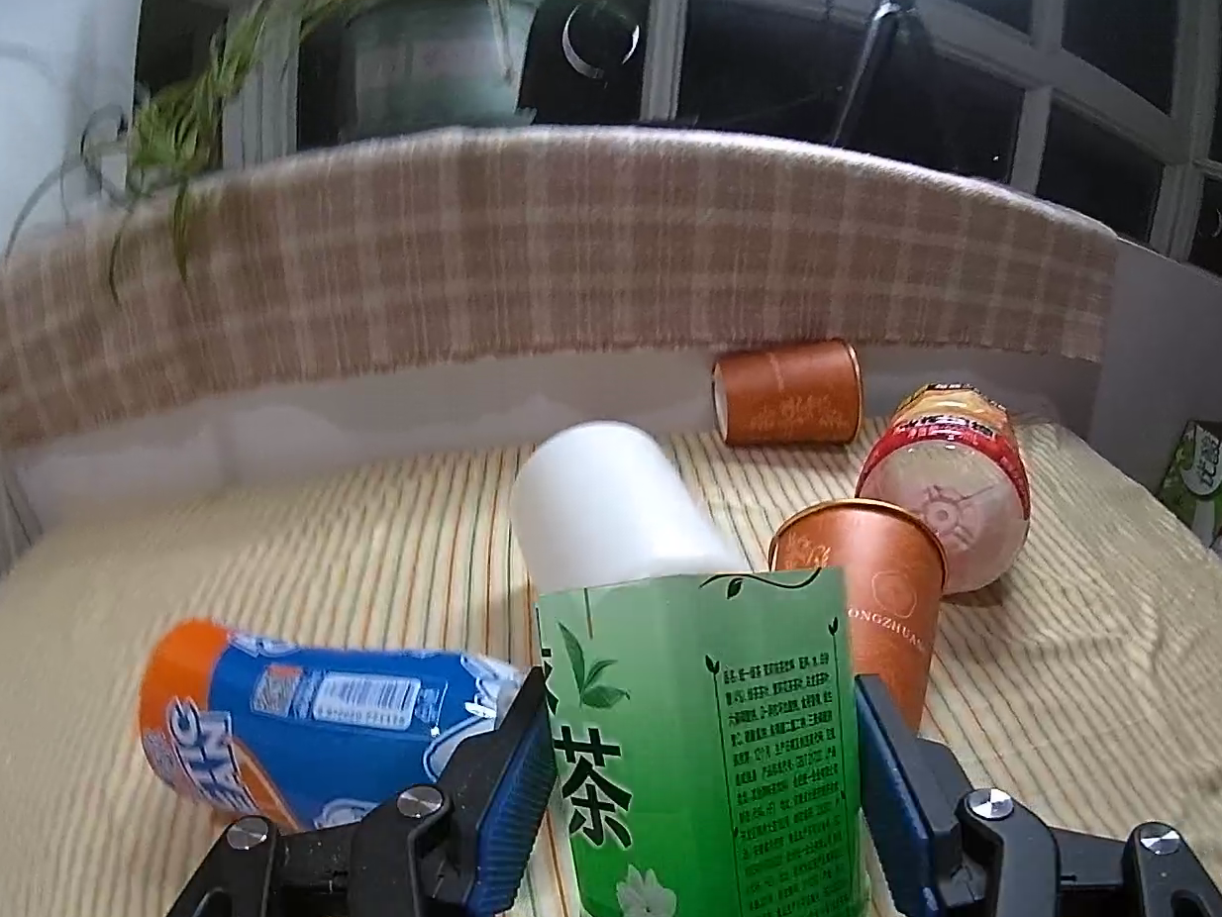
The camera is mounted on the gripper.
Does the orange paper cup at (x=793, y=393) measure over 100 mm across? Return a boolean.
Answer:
False
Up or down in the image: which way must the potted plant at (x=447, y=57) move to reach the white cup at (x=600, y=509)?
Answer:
Down.
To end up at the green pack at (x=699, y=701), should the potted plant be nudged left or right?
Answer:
Right.
